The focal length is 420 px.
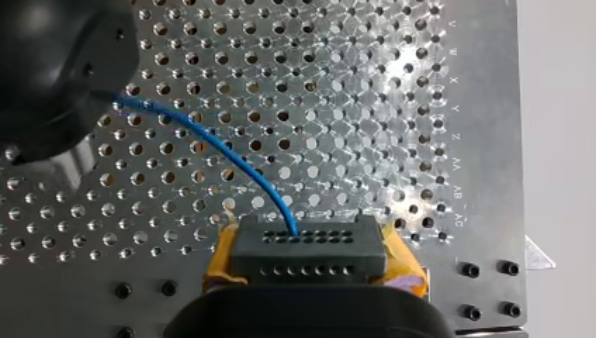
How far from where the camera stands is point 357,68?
0.30 meters

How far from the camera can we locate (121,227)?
287 millimetres

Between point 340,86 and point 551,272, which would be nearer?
point 340,86

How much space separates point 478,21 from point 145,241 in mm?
280

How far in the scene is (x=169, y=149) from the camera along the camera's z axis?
0.970 feet

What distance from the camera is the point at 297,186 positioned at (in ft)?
0.97

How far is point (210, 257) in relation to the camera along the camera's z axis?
29.2 cm

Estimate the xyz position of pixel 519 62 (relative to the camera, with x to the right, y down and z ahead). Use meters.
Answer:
(0.158, -0.085, 0.307)

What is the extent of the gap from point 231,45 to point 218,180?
9.3 cm

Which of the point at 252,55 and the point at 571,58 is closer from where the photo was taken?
the point at 252,55

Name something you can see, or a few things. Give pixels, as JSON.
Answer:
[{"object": "connector", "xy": [309, 248]}, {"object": "blue cable", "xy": [243, 166]}]

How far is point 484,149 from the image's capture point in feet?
1.00

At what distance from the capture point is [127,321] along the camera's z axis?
28.8 cm

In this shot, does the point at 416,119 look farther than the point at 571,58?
No

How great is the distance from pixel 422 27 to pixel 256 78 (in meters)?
0.12

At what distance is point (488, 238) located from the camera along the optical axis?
0.31 meters

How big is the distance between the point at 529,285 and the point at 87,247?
12.74 inches

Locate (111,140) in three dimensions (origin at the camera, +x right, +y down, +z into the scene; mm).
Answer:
(-127, -27, 286)
